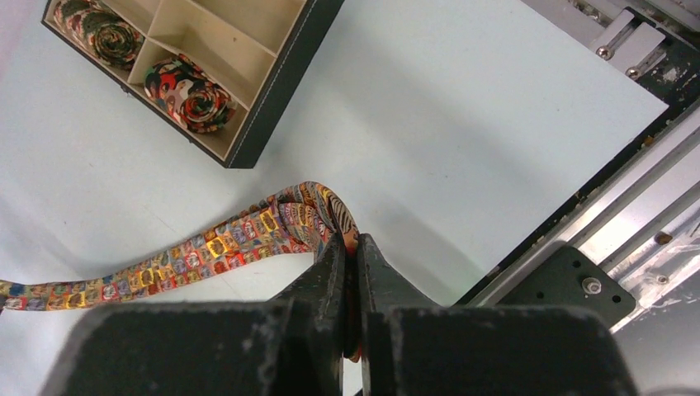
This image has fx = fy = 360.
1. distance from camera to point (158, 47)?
39.7 cm
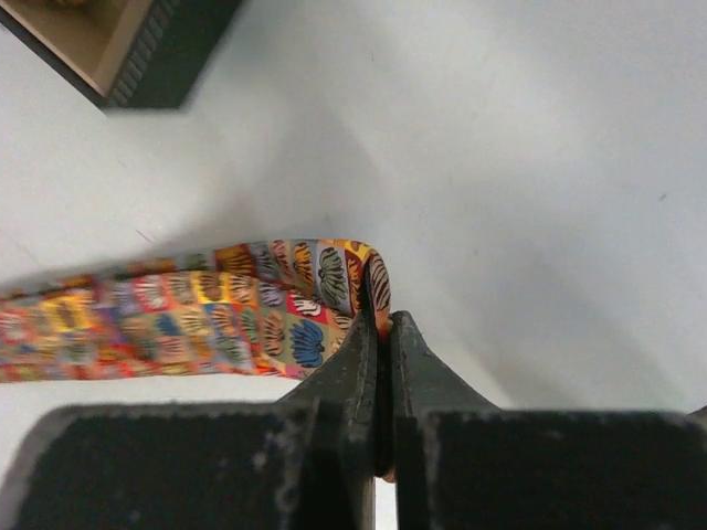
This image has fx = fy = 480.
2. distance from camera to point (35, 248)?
28.2 cm
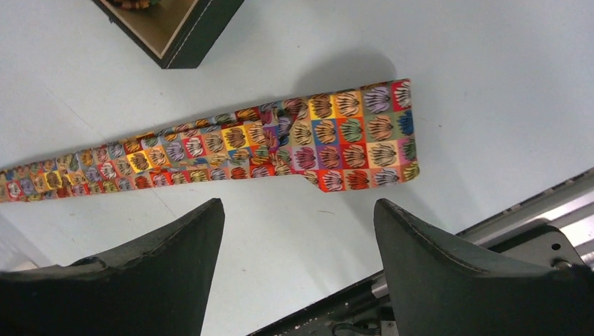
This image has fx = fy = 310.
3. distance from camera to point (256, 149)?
27.6 cm
